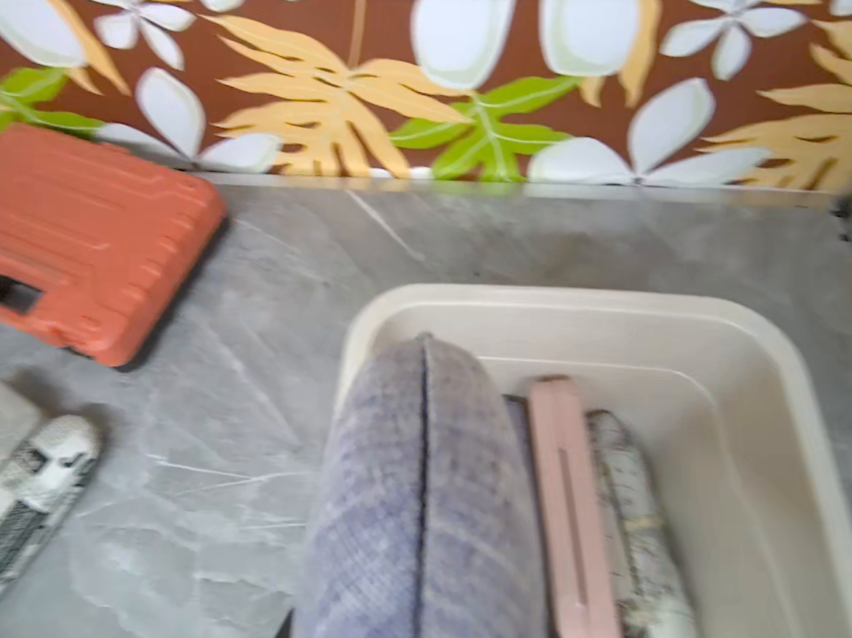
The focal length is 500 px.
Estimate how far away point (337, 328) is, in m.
0.473
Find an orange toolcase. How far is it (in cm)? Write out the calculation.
Position in the image: (66, 237)
Opposite edges: (17, 328), (99, 144)
Apparent size = √((99 − 17)² + (328 − 144)²) = 201 px
Actual size ≈ 19.3 cm
Depth = focal length × actual size ÷ apparent size = 500 × 19.3 ÷ 201 = 48.0 cm
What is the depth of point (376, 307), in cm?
27.4
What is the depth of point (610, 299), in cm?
26.7
